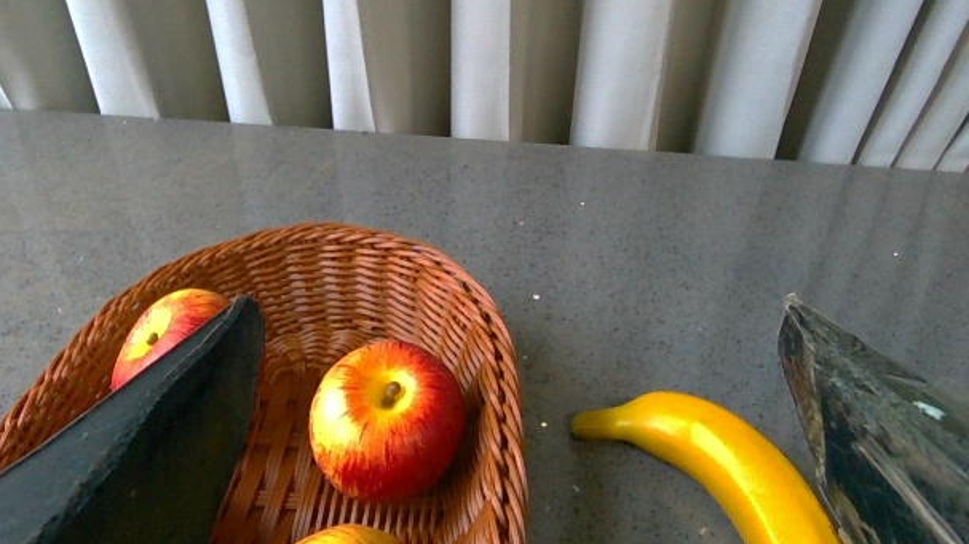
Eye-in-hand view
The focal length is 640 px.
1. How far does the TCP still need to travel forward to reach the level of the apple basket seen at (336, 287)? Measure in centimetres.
24.9 centimeters.
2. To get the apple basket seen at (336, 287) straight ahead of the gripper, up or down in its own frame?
Down.
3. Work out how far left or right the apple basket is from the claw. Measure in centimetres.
8.7 centimeters to the left.
